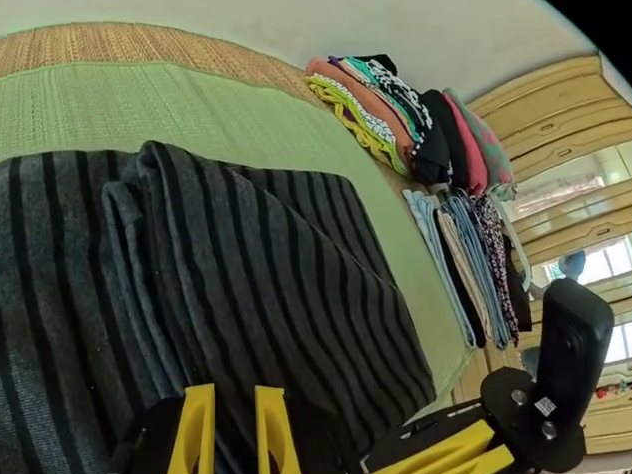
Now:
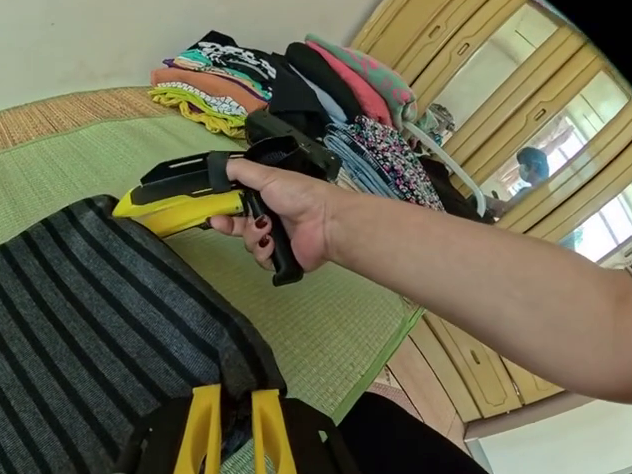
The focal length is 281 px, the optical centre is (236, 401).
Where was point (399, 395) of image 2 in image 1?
hidden
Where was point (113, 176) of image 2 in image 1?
[307, 159]
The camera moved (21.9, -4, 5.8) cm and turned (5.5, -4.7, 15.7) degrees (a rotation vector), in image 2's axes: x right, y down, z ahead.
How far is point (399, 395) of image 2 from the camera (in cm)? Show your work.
In image 1: hidden, so can't triangulate
Depth by eye ≈ 123.9 cm
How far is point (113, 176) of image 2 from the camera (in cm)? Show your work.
In image 1: (307, 159)
Lens distortion: too large to triangulate
Depth by eye ≈ 31.1 cm
